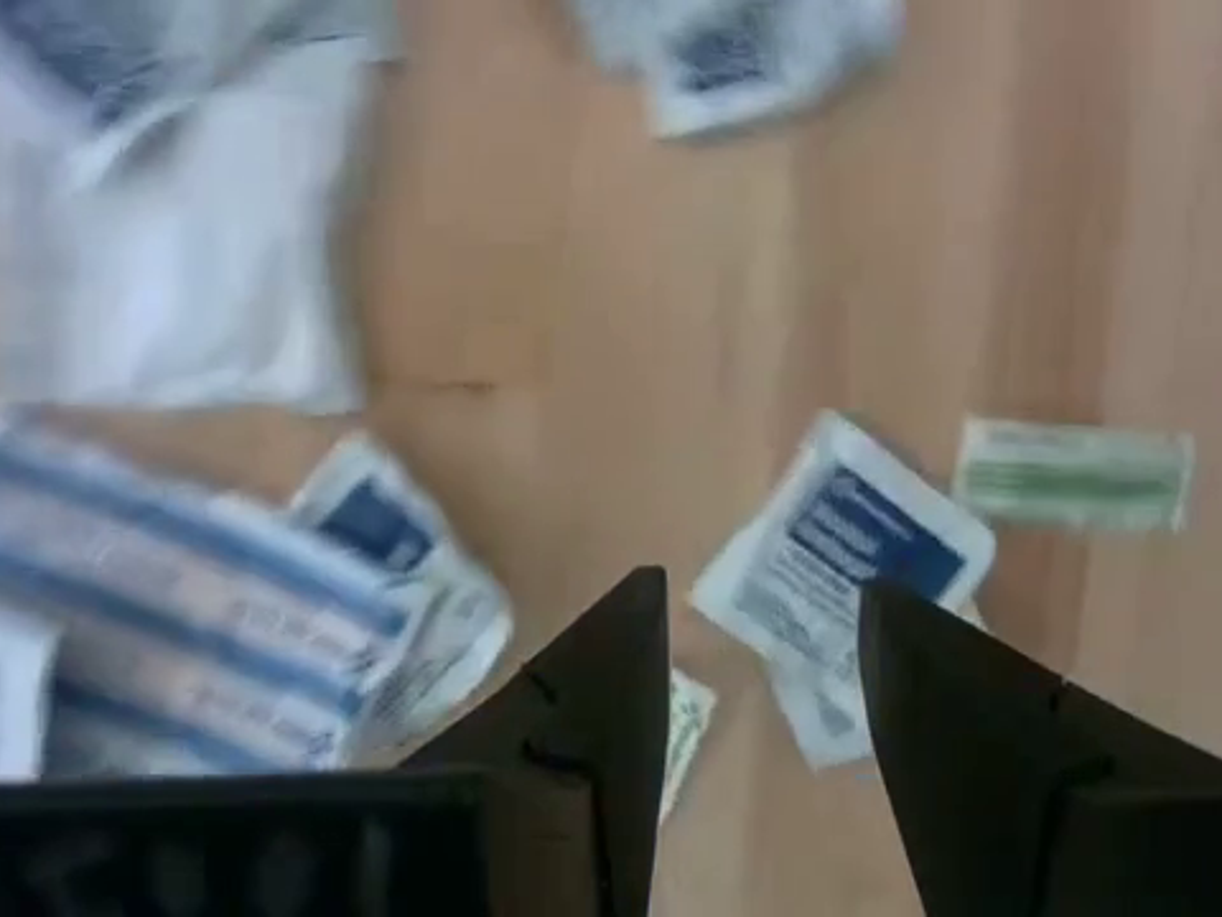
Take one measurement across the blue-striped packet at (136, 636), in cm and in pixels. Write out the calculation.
Real span ~ 4.9 cm
Opposite edges: (105, 722), (193, 486)
Span in pixels = sqrt((193 - 105)**2 + (722 - 486)**2) = 252 px
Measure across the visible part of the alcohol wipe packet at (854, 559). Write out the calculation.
Real span ~ 5.3 cm
Opposite edges: (775, 665), (917, 476)
Span in pixels = sqrt((917 - 775)**2 + (665 - 476)**2) = 236 px
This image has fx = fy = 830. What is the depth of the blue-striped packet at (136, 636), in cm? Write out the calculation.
Depth = focal length * real span / span in pixels = 830 * 4.9 / 252 = 16.1 cm
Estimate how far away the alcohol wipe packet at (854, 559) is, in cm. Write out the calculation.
Depth = focal length * real span / span in pixels = 830 * 5.3 / 236 = 18.6 cm
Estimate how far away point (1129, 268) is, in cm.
18.4
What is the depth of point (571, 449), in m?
0.17
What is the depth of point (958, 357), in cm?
18.1
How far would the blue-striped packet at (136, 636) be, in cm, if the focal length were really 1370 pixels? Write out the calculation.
Depth = focal length * real span / span in pixels = 1370 * 4.9 / 252 = 26.6 cm
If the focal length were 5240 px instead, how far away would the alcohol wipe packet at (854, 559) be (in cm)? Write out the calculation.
Depth = focal length * real span / span in pixels = 5240 * 5.3 / 236 = 117.7 cm
